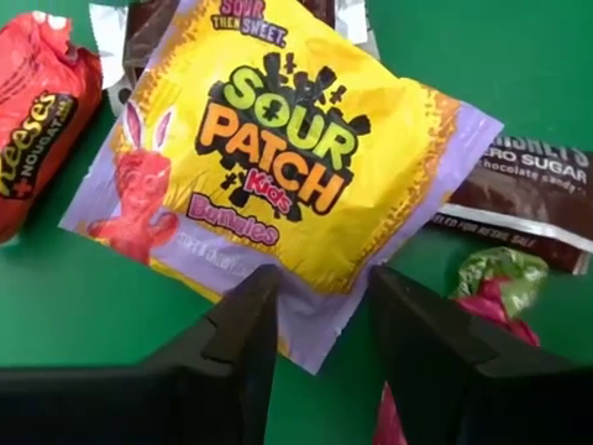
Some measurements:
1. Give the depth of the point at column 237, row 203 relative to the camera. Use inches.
Around 3.8 in.
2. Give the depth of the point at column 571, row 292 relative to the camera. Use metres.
0.105 m.
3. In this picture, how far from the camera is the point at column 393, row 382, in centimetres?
I'd estimate 9.0 cm.
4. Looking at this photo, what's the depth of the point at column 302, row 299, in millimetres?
The camera is 102 mm from the point at column 302, row 299.
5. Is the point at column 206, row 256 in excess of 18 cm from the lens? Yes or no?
no
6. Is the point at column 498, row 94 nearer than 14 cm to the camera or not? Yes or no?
yes
